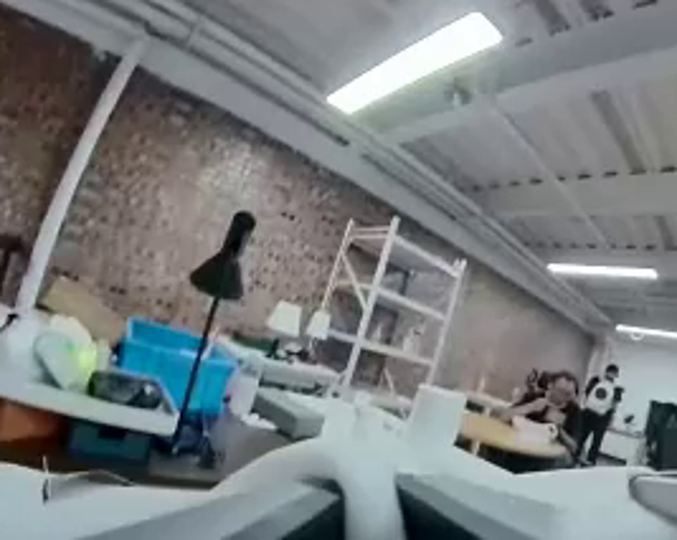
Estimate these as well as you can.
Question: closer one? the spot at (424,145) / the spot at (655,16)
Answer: The spot at (655,16)

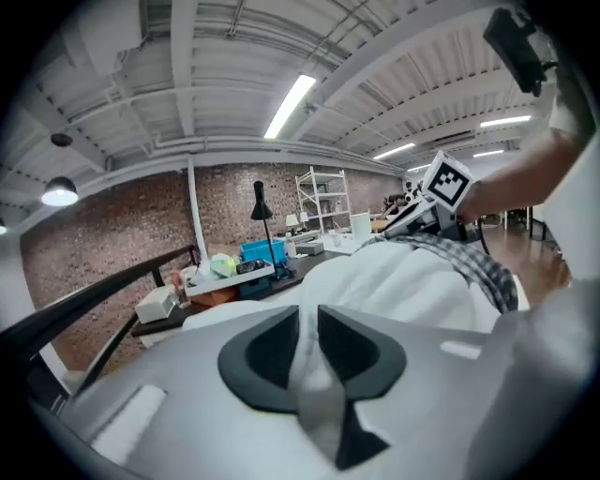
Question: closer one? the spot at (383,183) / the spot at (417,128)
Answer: The spot at (417,128)

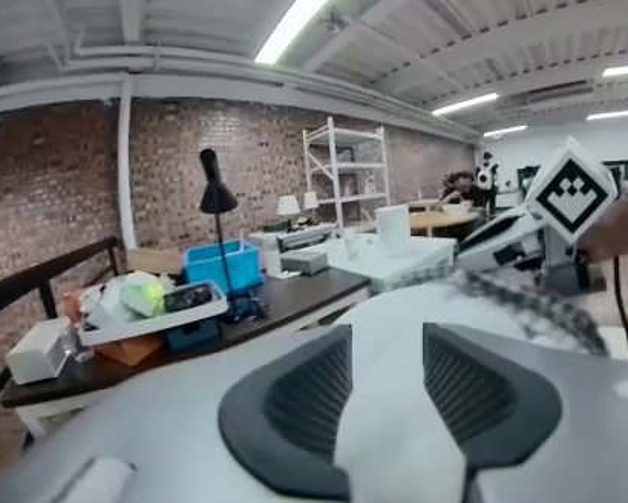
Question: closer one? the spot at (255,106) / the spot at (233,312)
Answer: The spot at (233,312)

